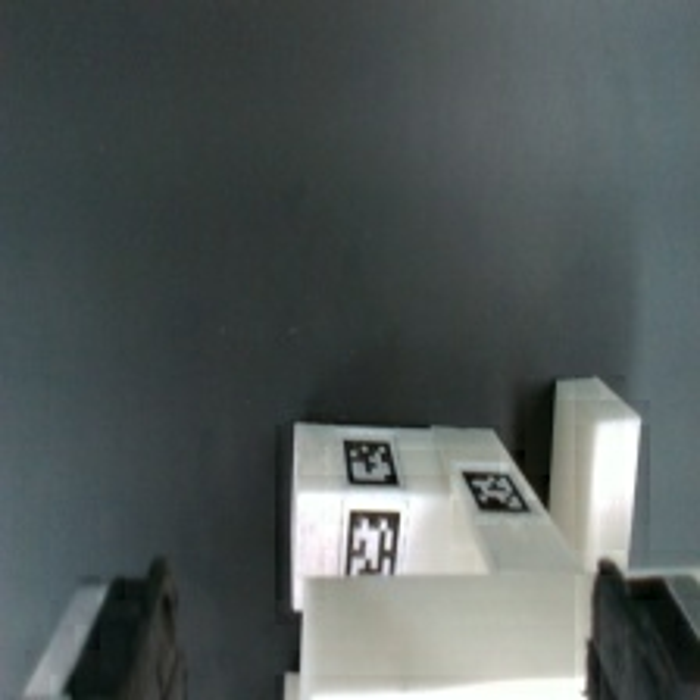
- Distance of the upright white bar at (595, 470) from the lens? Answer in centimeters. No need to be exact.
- 20 cm
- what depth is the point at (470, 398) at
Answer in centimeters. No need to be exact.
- 22 cm
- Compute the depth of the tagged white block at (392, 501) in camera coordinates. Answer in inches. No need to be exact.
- 7 in
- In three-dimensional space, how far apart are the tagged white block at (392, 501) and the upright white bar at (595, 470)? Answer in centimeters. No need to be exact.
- 8 cm
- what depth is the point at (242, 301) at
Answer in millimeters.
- 198 mm
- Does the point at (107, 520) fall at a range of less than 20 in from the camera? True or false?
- true
